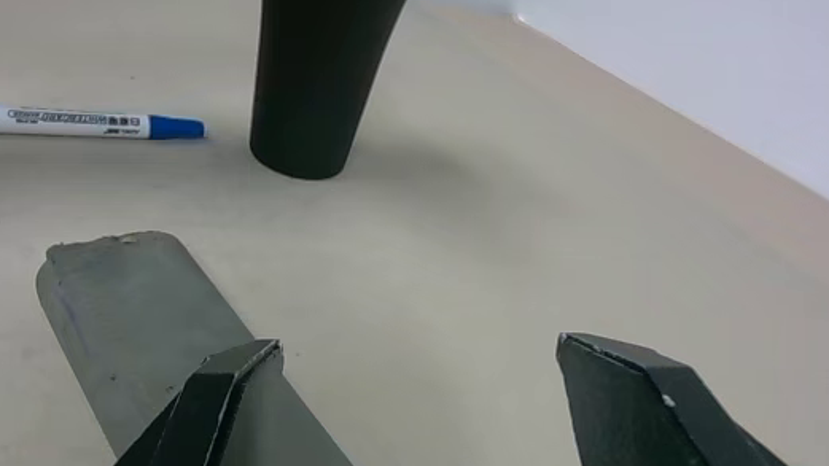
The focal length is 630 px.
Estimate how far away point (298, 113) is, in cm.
32.3
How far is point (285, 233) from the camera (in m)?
0.303
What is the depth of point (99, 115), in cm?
32.8
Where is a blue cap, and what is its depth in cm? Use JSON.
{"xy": [163, 126], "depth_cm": 34.0}
